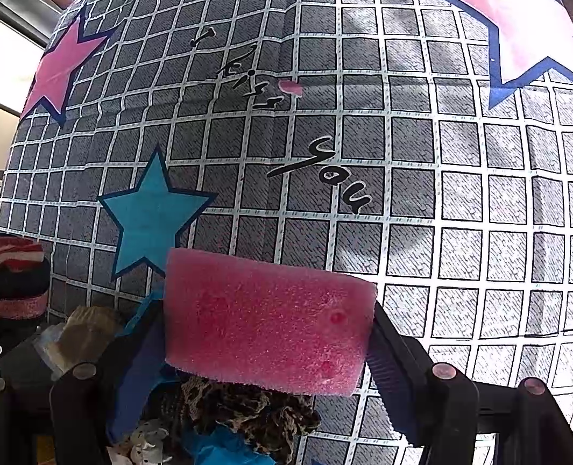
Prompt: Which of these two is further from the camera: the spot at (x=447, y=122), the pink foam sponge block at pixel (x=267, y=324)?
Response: the spot at (x=447, y=122)

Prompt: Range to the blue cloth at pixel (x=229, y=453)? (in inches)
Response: 6.4 in

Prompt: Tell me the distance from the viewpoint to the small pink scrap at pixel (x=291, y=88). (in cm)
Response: 26.6 cm

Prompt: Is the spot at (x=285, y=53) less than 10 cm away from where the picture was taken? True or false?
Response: false

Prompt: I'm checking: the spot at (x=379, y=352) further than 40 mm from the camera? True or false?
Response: true

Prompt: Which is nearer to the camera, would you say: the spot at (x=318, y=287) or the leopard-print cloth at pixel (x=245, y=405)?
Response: the spot at (x=318, y=287)

